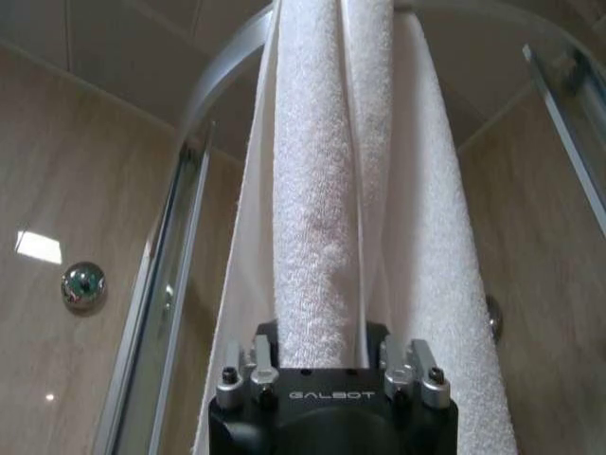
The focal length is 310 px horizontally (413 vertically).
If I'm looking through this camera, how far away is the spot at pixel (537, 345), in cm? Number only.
74.7

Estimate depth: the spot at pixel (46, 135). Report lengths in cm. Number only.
82.0

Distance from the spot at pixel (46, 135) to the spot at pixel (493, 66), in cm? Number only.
124.7

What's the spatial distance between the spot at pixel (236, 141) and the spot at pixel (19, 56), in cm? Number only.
60.6

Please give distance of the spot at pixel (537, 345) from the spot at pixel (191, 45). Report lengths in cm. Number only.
105.1

